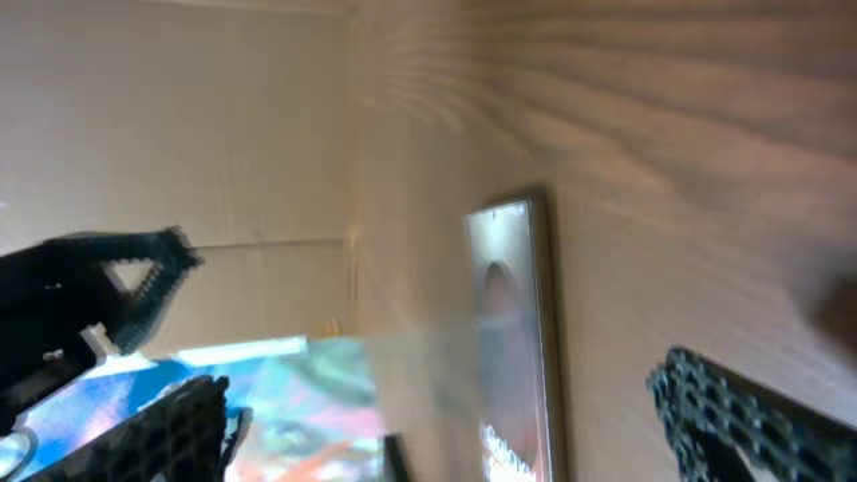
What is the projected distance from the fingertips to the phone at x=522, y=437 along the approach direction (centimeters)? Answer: 7.3cm
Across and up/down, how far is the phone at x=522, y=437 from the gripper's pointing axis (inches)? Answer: 1.8in to the right; 3.8in down
